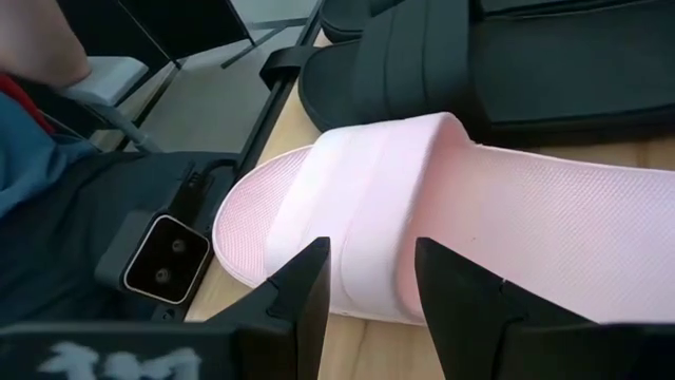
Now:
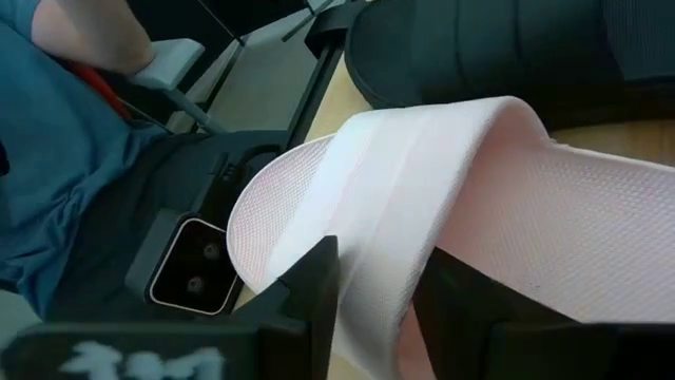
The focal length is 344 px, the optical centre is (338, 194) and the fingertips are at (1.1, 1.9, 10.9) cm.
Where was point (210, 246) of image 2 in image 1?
[177, 242]
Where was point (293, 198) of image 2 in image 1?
[275, 201]
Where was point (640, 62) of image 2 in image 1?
[499, 109]
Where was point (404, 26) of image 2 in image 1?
[346, 70]
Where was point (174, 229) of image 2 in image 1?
[148, 225]
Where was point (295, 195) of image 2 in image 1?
[277, 198]
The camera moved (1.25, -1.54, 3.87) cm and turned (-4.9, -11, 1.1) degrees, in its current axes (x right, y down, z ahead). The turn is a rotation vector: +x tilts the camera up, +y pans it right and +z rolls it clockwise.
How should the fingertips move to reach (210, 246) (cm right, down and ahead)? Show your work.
In image 1: (177, 242)
Lens distortion: small
Without the rotation = (177, 242) rotated by (4.9, 11, -1.1) degrees = (253, 212)
Parallax in x = 253 - 210 = 43 px
Pixels from centre = 253 - 338 = -85 px
Depth = (focal length * move right - pixels from centre * move ahead) / parallax = (344 * 1.25 - (-85) * 3.87) / 43 = (430 - (-328.95)) / 43 = 758.95 / 43 = 17.7 cm
Right of the camera = (x - centre x) * depth / focal length = (210 - 338) * 17.7 / 344 = -6.6 cm
Down from the camera = (y - centre y) * depth / focal length = (246 - 194) * 17.7 / 344 = 2.7 cm
Offset = (right, down, depth) - fingertips = (-6.6, 2.7, 17.7) - (1.1, 1.9, 10.9) = (-7.7, 0.8, 6.8) cm
If I closed now, would that point be between the fingertips? no
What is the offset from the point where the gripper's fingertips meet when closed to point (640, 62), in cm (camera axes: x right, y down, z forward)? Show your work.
In image 1: (499, 109)
Lens distortion: small
Without the rotation = (499, 109) rotated by (4.9, 11, -1.1) degrees = (593, 60)
Parallax in x = 593 - 640 = -47 px
Pixels from centre = 593 - 338 = 255 px
Depth = (focal length * move right - pixels from centre * move ahead) / parallax = (344 * 1.25 - 255 * 3.87) / (-47) = (430 - 986.85) / (-47) = -556.85 / (-47) = 11.8 cm
Right of the camera ≈ 10.5 cm
Down from the camera ≈ -4.6 cm
Offset = (right, down, depth) - fingertips = (10.5, -4.6, 11.8) - (1.1, 1.9, 10.9) = (9.4, -6.5, 0.9) cm
If I closed now, would that point be between the fingertips? no
